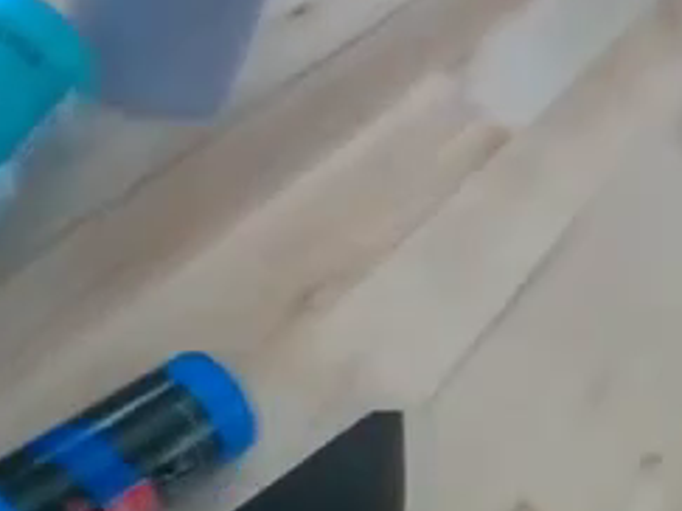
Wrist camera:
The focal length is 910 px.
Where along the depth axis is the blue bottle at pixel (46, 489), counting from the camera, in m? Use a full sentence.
In camera coordinates, the blue bottle at pixel (46, 489) has a depth of 0.221m.
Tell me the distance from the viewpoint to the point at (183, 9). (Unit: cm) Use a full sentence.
The distance between the lens and the point at (183, 9) is 29.3cm.
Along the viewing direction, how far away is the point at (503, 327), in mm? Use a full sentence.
The range from the camera to the point at (503, 327) is 331mm.
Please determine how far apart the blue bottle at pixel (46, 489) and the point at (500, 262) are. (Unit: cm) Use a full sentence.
Measured point to point, the blue bottle at pixel (46, 489) and the point at (500, 262) are 18.9cm apart.
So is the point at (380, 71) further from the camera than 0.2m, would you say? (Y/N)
Y
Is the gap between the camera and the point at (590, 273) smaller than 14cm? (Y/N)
N
